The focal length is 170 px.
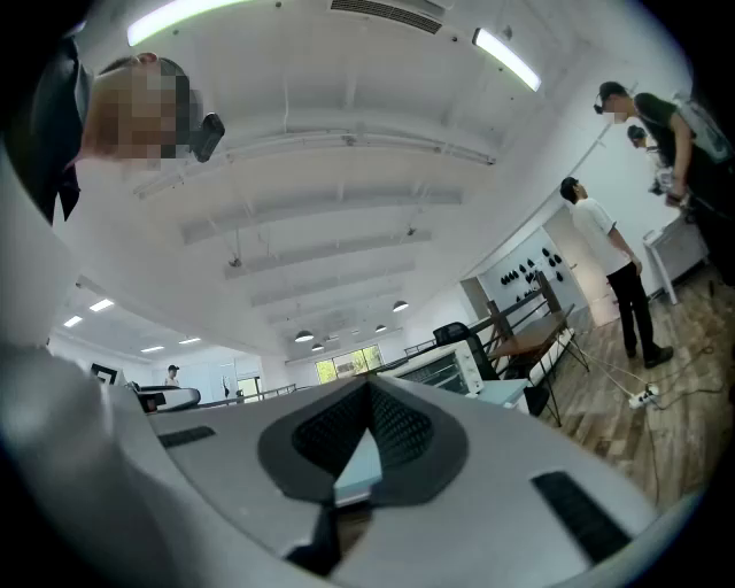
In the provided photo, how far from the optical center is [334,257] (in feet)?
14.001

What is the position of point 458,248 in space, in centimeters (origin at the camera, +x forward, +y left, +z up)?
(410.7, -239.5, 111.2)

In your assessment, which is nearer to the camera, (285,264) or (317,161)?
(317,161)

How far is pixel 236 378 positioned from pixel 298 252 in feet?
15.730

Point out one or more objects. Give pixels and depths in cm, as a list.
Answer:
- oven [442,365]: 73.6 cm

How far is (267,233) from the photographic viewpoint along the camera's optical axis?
2.917 m

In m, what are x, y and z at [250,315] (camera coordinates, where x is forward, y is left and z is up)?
(4.970, 3.752, -0.776)

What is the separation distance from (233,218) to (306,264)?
79.66 inches

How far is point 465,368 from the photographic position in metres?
0.691

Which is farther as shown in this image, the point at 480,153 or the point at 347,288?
the point at 347,288

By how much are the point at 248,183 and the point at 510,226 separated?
4.504 metres

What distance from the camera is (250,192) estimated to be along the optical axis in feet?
6.751

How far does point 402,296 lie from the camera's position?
24.960ft

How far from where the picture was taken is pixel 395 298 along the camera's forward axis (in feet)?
24.416

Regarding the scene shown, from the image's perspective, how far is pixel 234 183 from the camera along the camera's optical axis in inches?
70.98

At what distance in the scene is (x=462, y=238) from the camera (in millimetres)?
3902

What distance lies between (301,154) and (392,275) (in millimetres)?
4527

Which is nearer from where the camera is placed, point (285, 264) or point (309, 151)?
point (309, 151)
